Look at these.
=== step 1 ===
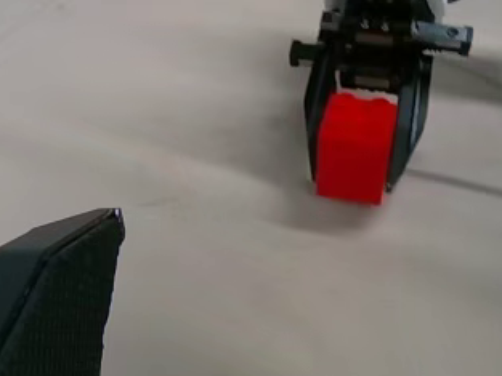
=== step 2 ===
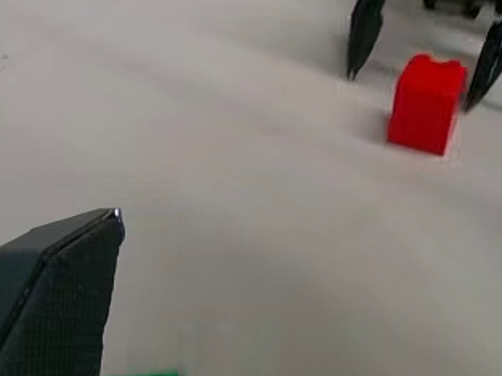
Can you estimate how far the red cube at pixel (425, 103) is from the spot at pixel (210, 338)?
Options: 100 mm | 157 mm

157 mm

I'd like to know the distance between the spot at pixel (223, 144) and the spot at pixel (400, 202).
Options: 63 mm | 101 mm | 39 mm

101 mm

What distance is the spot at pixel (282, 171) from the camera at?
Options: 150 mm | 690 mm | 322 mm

322 mm

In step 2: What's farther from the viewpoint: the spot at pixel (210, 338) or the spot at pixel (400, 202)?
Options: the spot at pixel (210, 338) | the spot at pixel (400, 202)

the spot at pixel (400, 202)

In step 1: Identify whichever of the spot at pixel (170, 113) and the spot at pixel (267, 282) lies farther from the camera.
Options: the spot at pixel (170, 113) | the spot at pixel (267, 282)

the spot at pixel (170, 113)

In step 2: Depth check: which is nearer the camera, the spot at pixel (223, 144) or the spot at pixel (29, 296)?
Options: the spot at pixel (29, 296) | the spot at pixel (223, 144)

the spot at pixel (29, 296)

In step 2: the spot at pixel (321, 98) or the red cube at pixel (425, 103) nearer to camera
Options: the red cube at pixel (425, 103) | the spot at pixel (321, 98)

the red cube at pixel (425, 103)

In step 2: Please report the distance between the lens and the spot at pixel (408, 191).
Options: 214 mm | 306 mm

306 mm

